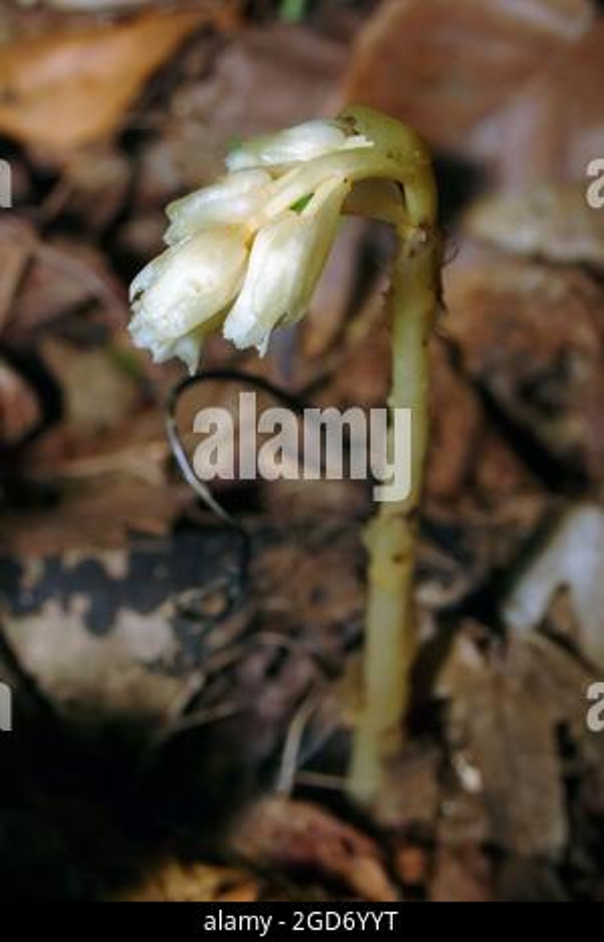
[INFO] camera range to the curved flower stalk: 10in
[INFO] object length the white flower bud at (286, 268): 1in
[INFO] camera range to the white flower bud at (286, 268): 10in
